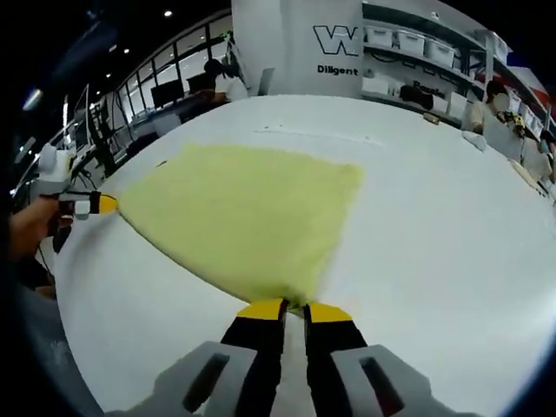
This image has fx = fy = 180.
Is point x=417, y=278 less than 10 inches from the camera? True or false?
true
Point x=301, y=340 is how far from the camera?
I'd estimate 4.1 inches.
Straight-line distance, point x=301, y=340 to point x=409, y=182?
Estimated: 9.6 inches.
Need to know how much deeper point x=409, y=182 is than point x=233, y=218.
Around 1.5 inches, I think.
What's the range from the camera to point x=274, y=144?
It's 12.7 inches away.
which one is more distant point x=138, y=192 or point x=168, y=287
Farther: point x=138, y=192
